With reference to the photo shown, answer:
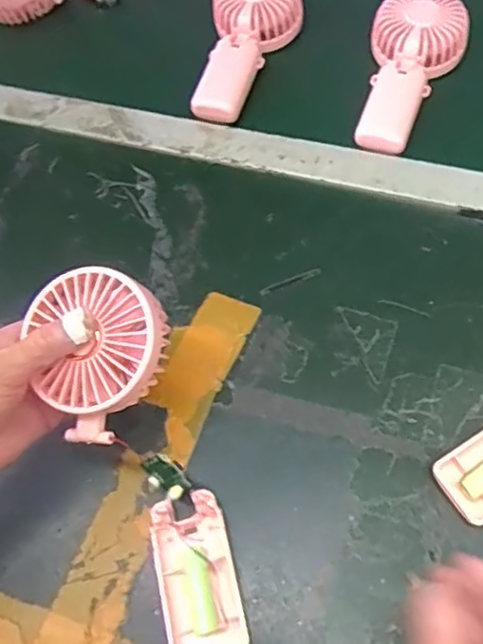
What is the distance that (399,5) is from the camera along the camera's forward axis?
22.87 inches

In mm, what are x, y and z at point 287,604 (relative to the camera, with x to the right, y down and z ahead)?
(29, 171, 383)

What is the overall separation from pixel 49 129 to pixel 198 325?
0.269 m

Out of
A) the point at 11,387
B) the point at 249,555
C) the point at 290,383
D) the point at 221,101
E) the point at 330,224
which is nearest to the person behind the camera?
the point at 11,387

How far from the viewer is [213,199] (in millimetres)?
545

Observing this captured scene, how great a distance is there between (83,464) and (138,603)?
0.322ft

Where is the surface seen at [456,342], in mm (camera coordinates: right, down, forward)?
(159, 15, 449)

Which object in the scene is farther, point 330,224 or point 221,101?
point 221,101

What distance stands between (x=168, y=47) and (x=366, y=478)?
0.677 metres

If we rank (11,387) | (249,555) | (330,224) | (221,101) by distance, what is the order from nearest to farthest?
(11,387) → (249,555) → (330,224) → (221,101)

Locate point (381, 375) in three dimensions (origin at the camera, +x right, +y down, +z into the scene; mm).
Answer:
(103, 38, 447)

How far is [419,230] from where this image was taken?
19.62 inches

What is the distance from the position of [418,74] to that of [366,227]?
0.167 meters

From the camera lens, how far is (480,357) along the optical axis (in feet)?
1.452

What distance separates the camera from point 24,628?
0.393 metres

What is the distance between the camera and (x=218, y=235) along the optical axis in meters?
0.524

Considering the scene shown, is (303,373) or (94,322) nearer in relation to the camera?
(94,322)

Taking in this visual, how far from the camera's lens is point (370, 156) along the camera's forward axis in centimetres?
53.3

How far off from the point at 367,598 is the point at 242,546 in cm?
8.3

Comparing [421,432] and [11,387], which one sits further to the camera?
[421,432]

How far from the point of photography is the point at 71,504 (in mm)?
433

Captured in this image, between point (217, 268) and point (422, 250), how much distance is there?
0.167m

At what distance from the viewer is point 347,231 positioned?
1.659 feet
